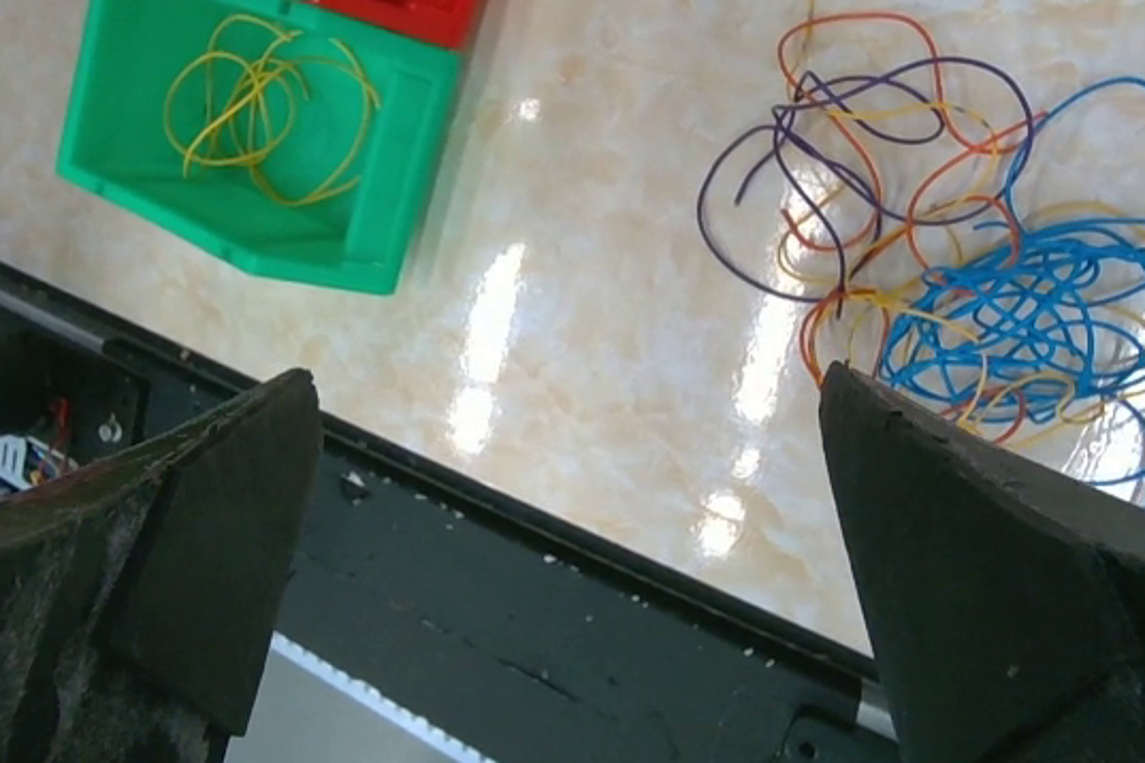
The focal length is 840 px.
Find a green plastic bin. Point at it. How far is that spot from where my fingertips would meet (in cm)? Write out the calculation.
Where the fingertips would meet: pixel (571, 385), depth ≈ 14.9 cm
Green plastic bin: pixel (158, 7), depth ≈ 42.2 cm
Forward = object depth - fingertip depth = 42.2 - 14.9 = 27.3 cm
Right of the fingertips ≈ -21.7 cm
Down from the fingertips ≈ -15.5 cm
Straight-line distance = √(forward² + right² + down²) = √(27.3² + (-21.7)² + (-15.5)²) = 38.2 cm
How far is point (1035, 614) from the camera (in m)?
0.080
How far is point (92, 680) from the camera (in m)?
0.079
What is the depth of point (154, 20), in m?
0.423
